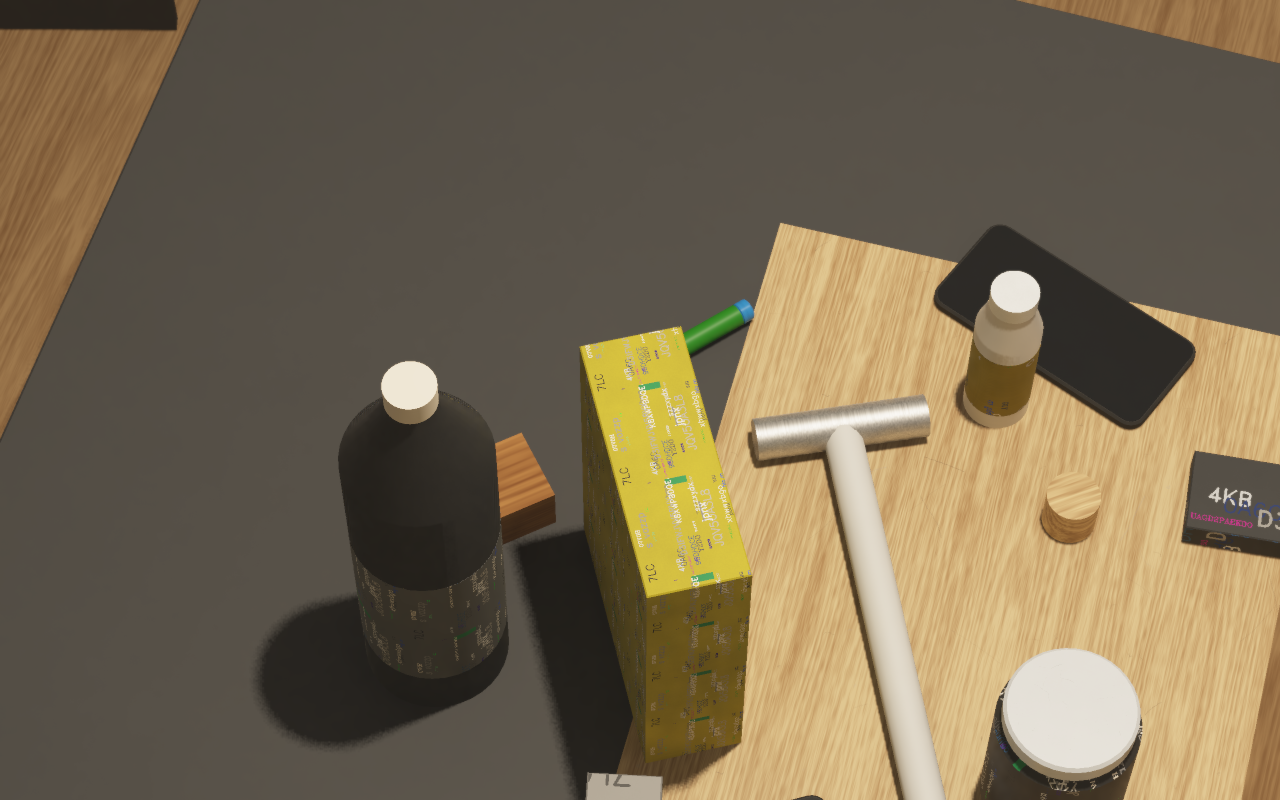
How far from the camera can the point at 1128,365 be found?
2.204 m

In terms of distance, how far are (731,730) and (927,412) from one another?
25.2cm

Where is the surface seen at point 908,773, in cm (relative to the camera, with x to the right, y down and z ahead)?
(15.9, 22.2, 204.5)

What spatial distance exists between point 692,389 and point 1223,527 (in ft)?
1.274

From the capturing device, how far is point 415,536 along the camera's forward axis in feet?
6.239

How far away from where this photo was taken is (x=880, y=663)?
6.835 ft

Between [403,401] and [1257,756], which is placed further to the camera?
[1257,756]

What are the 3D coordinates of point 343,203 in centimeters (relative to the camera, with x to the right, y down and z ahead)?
(-19.6, -13.0, 227.7)

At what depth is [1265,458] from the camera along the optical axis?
2.180 meters

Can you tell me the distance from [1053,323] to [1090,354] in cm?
3.2

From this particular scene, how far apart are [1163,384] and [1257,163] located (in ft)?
0.634

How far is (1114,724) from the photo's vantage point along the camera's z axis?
1.956 metres

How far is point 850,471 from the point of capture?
7.037 ft

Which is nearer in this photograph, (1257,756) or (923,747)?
(923,747)

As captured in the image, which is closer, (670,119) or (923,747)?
(923,747)

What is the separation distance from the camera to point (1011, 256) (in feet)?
7.368

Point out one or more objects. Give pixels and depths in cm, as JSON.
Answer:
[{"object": "hammer", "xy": [870, 557], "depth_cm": 211.5}, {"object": "box", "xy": [664, 543], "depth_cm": 189.8}]

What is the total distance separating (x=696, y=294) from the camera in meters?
2.242
